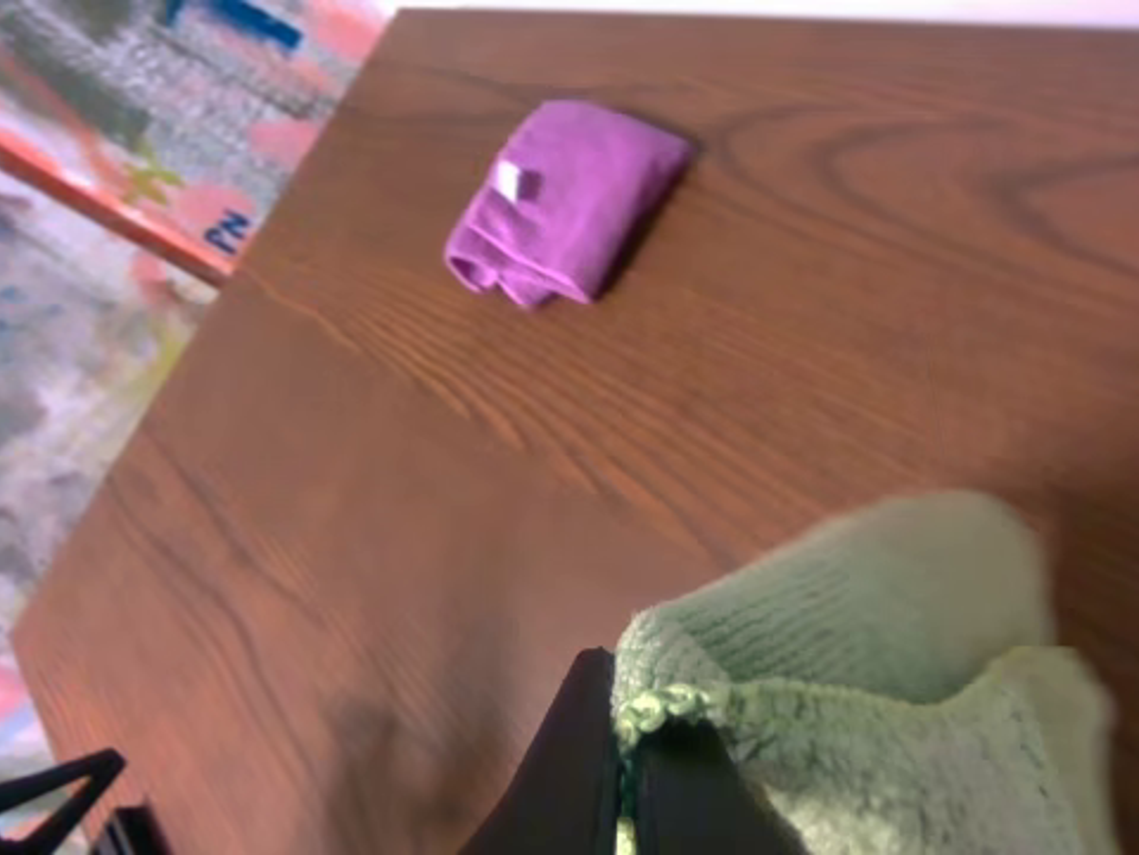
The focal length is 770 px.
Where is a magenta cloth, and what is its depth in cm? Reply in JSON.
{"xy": [592, 167], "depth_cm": 51.6}
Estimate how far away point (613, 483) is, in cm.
46.4
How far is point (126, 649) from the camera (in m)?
0.677
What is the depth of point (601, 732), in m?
0.071
